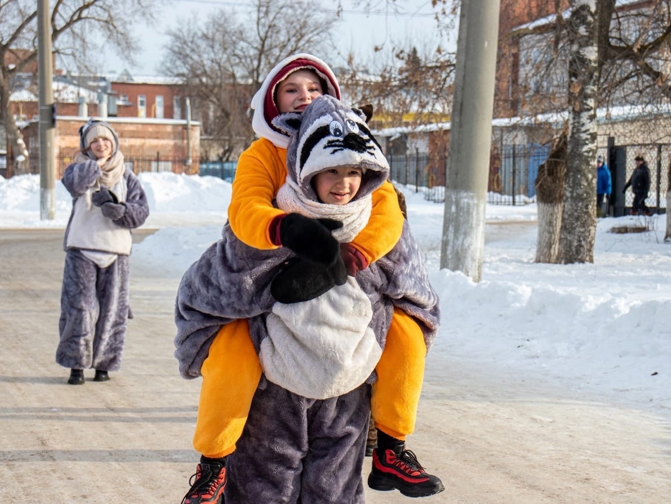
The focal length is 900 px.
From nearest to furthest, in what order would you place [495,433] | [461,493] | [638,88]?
[461,493] → [495,433] → [638,88]

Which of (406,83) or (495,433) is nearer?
(495,433)

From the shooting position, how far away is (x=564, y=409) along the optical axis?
610 centimetres

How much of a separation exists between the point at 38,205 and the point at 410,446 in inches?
1129

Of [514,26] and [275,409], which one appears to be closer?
[275,409]

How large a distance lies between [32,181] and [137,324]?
25.3m

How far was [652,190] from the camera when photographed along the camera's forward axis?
3084 cm

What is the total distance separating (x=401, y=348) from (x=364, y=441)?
349 millimetres

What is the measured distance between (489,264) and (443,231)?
124 inches

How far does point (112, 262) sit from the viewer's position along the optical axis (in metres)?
6.84

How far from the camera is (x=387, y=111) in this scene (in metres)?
15.8

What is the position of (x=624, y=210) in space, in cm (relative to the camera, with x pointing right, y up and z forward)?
(791, 113, 2482)

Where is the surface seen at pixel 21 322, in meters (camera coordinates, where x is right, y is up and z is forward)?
(-3.29, -0.73, 9.36)

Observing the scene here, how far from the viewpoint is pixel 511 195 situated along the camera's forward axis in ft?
121

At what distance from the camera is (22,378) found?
682 centimetres

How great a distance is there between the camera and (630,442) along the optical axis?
534cm

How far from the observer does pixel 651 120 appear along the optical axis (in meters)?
14.7

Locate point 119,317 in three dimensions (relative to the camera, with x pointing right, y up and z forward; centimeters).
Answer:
(-166, -50, 690)

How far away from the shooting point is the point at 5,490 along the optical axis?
4.35 metres

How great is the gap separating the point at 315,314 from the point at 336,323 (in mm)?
69

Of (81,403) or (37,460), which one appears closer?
(37,460)

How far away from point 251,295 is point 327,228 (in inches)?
13.5

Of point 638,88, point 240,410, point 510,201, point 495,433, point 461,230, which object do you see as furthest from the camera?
point 510,201
